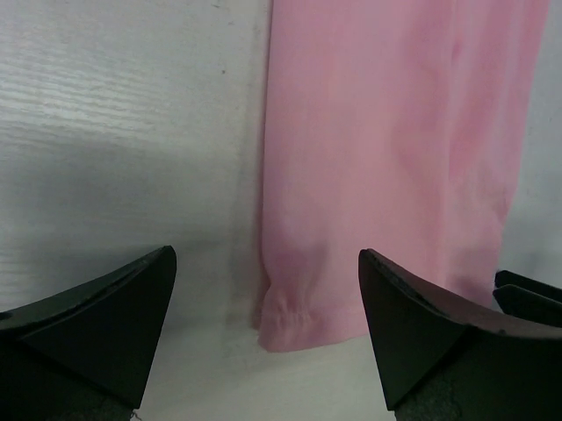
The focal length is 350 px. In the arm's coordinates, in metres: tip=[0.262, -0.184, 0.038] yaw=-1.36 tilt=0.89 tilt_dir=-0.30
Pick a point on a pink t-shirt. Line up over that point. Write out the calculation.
Pink t-shirt: at (399, 98)
Where the gripper would land: (246, 244)
Gap right in the picture ≈ 0.095 m
Gap up in the picture ≈ 0.077 m
Picture right, in the arm's axes = (cos(yaw), sin(yaw)) = (cos(-1.36), sin(-1.36)) = (0.209, -0.978)
Picture up, in the arm's axes = (-sin(yaw), cos(yaw)) = (0.978, 0.209)
Move = gap right × picture right + gap up × picture up = 0.095 × (0.209, -0.978) + 0.077 × (0.978, 0.209) = (0.095, -0.077) m
Goal = tip + move = (0.262, -0.184) + (0.095, -0.077) = (0.357, -0.261) m
Distance to move = √(0.095² + (-0.077)²) = 0.122 m
Lined up already (within 0.02 m)? 0.122 ≥ 0.02, so no
